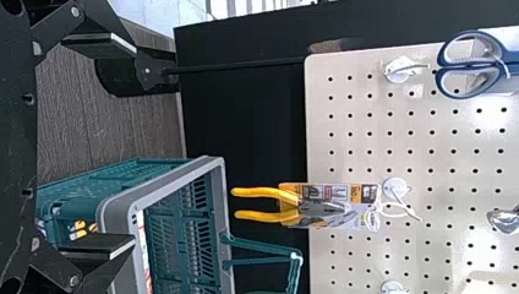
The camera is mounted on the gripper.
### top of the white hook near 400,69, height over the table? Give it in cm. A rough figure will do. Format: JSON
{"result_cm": 43}

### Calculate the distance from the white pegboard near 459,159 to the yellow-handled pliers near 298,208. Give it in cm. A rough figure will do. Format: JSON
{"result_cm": 25}

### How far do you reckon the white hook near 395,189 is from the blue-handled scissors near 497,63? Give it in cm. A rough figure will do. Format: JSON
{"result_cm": 21}

